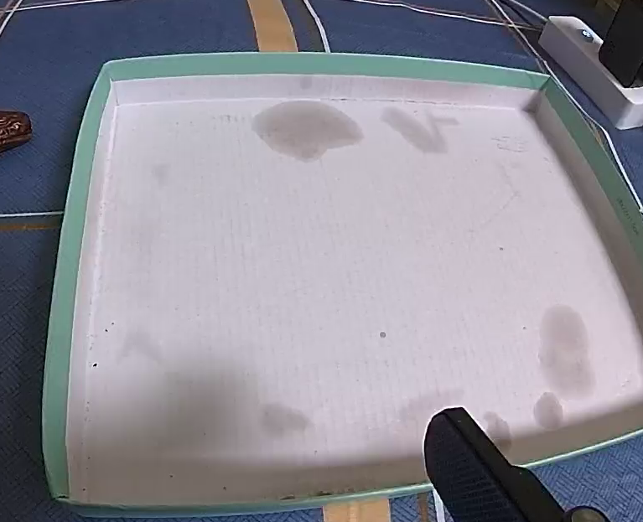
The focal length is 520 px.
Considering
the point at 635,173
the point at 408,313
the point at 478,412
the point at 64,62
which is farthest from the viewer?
the point at 635,173

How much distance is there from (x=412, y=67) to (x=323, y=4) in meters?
0.118

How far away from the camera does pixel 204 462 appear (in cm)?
17.3

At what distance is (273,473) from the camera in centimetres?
17.5

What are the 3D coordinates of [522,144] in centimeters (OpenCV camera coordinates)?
(13.2, -7.2, 30.7)

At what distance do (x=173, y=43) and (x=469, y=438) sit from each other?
30.4cm

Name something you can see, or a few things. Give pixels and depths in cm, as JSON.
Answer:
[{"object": "power strip", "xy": [596, 70], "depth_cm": 35.6}]

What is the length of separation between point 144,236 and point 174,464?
4.10 inches

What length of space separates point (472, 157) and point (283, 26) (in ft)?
0.515

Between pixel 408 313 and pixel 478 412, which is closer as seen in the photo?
pixel 478 412

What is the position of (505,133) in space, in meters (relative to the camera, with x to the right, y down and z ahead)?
(0.121, -0.080, 0.309)

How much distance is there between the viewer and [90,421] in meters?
0.171

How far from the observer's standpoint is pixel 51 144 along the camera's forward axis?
247 millimetres

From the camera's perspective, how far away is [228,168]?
0.829 feet

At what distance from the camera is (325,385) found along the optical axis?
0.648 ft

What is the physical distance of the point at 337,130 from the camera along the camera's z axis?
0.925ft

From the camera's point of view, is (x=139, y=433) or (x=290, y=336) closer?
(x=139, y=433)

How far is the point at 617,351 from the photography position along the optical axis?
9.08 inches
